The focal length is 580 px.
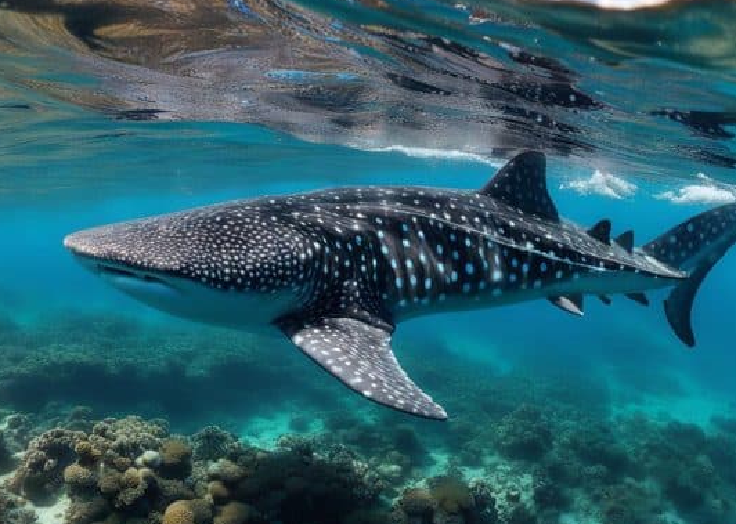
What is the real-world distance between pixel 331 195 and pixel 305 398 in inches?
584

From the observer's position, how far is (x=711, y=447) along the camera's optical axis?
18.6 metres

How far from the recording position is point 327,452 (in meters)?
11.9

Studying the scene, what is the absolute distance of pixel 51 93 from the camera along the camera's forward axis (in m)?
16.1

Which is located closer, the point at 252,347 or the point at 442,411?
the point at 442,411

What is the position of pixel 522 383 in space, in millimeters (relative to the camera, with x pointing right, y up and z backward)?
(7146, -5634, -26408)

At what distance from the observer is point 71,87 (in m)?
15.5

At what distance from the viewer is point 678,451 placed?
1661 cm

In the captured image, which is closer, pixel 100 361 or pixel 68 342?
pixel 100 361

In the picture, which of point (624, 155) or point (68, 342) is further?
point (68, 342)

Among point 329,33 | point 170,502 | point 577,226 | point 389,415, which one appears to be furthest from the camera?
point 389,415

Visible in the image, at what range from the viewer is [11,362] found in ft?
68.5

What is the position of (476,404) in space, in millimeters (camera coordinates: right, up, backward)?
(3947, -5172, -20758)

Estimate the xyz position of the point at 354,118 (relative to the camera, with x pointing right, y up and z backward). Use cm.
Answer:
(-42, 467, -1871)

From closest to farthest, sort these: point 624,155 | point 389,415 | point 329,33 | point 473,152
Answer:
point 329,33
point 389,415
point 624,155
point 473,152

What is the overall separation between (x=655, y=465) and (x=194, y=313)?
14627 mm

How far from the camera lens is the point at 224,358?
21824 mm

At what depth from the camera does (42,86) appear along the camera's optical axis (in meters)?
15.3

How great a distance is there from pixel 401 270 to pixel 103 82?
12.0 m

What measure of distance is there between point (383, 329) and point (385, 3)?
571 cm

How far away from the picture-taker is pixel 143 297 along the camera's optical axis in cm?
510

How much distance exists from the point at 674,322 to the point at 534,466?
21.1 feet

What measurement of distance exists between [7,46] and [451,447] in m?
14.1
